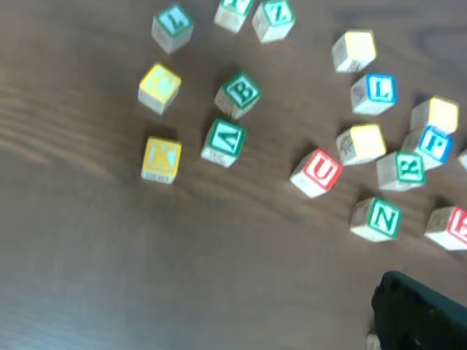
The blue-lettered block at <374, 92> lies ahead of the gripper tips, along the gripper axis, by 32.1 cm.
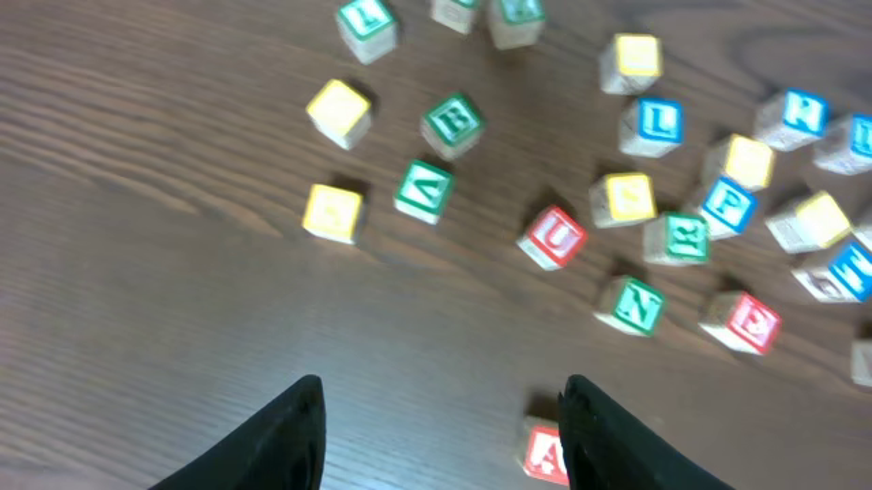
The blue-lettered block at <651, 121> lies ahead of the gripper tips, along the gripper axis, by 24.3 cm.
